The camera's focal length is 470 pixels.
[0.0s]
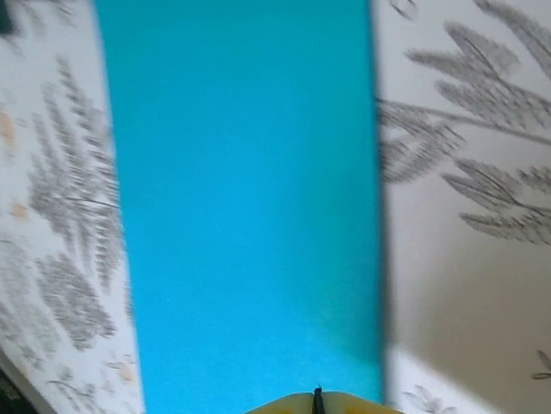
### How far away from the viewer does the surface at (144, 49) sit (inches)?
5.2 inches

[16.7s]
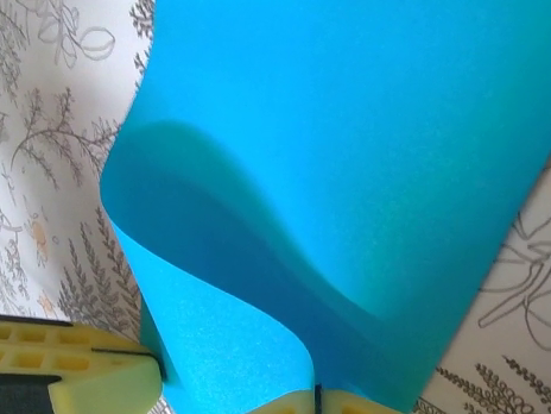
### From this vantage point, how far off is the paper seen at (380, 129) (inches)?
3.1 inches

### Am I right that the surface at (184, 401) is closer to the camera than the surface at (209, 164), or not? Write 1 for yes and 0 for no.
0

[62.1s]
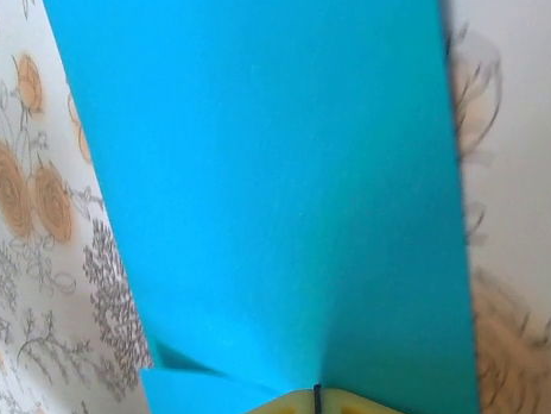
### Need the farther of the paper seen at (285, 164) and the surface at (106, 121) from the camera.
the surface at (106, 121)

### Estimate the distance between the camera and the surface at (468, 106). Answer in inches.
2.4 inches

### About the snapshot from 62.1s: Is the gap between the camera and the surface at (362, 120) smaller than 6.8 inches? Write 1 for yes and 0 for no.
1

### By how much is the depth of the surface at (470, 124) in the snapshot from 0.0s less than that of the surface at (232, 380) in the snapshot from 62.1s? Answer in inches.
1.4 inches

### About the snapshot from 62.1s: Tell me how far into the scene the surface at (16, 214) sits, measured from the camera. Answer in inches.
7.9 inches

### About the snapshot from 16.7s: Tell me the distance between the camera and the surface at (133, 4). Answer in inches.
4.8 inches

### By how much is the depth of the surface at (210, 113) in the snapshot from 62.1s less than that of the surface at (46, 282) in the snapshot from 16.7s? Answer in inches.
5.5 inches

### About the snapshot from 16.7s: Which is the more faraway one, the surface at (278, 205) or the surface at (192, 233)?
the surface at (192, 233)

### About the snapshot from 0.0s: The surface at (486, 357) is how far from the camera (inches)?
3.4 inches

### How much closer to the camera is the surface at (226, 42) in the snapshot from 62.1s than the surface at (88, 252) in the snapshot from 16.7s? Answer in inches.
3.9 inches

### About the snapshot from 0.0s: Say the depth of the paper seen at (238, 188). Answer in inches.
4.8 inches

